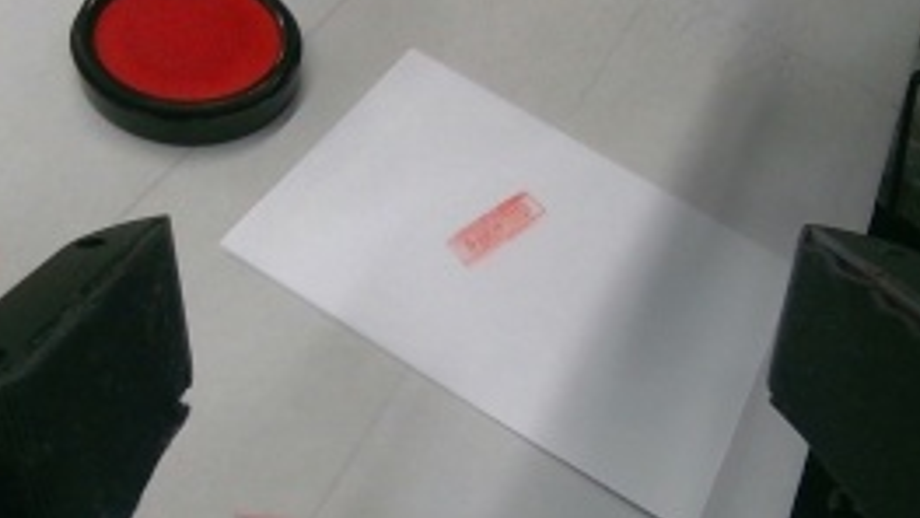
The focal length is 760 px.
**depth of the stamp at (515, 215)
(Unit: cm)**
Approx. 23.7 centimetres

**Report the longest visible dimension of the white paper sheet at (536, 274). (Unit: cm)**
Approx. 14.9 centimetres

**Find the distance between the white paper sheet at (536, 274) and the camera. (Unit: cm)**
Approx. 22.7 centimetres

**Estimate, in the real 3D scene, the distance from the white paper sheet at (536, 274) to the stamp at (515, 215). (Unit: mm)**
Approx. 22 millimetres

